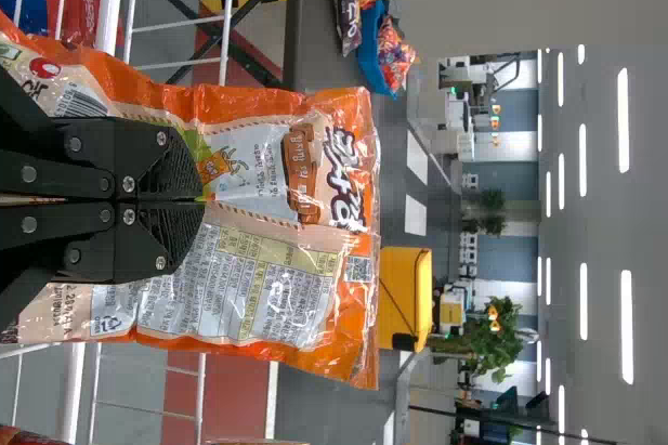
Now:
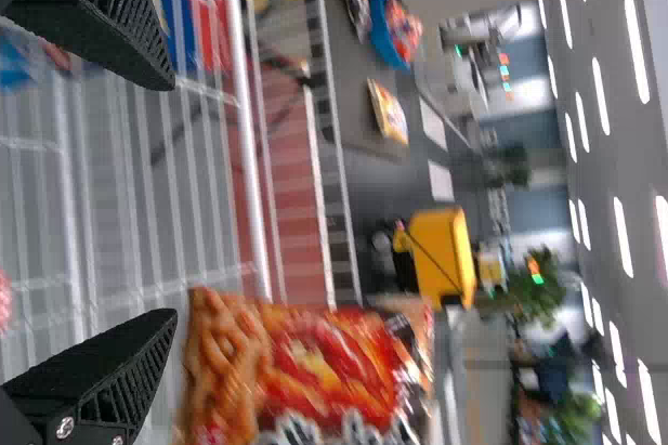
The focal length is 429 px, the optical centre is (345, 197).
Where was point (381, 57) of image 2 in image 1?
[366, 79]
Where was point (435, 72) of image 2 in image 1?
[427, 107]
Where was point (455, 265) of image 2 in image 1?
[413, 307]
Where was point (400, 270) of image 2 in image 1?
hidden
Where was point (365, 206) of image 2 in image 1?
hidden
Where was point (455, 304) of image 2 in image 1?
[406, 346]
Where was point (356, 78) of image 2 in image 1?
hidden
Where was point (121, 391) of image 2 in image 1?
on the gripper
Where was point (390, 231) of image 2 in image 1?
hidden
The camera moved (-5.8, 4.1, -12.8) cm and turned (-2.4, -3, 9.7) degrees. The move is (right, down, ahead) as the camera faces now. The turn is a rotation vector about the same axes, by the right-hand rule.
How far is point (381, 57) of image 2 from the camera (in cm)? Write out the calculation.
Same point in image 1: (366, 79)
Lens distortion: small
Without the rotation = (366, 79) rotated by (2.4, 3, -9.7) degrees = (367, 55)
Disparity in x = 367 − 381 = -14 px
Pixels from centre = 367 − 345 = 22 px
Depth = (focal length × move right − pixels from centre × move ahead) ÷ disparity = (429 × (-5.8) − 22 × (-12.8)) ÷ (-14) = (-2488.2 − (-281.6)) ÷ (-14) = -2206.6 ÷ (-14) = 157.6 cm
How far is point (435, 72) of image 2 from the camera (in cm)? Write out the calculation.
Same point in image 1: (427, 107)
Lens distortion: small
Without the rotation = (427, 107) rotated by (2.4, 3, -9.7) degrees = (433, 72)
Disparity in x = 433 − 435 = -2 px, too small to triangulate
Depth by eye ≈ 608.9 cm
